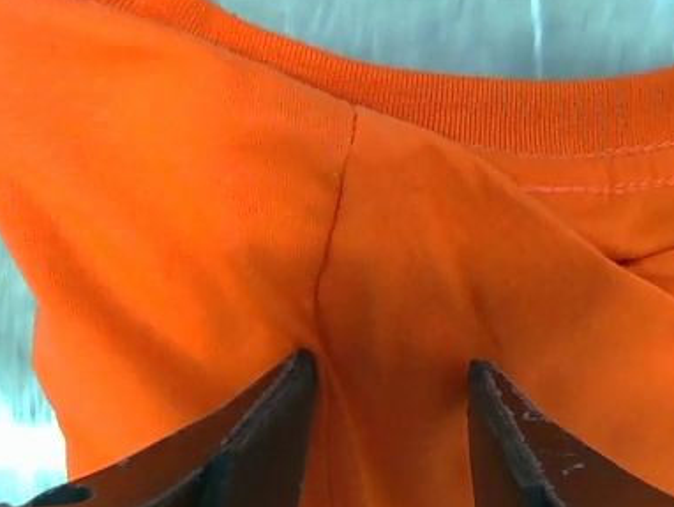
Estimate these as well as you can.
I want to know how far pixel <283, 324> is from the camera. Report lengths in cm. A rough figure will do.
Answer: Around 14 cm.
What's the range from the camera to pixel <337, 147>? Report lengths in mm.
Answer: Its depth is about 138 mm.
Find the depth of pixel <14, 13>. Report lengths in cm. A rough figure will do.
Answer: 13 cm, roughly.
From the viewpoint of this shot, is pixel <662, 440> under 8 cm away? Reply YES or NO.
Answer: NO
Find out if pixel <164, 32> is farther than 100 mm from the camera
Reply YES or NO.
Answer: YES
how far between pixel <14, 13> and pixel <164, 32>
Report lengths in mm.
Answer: Close to 27 mm.
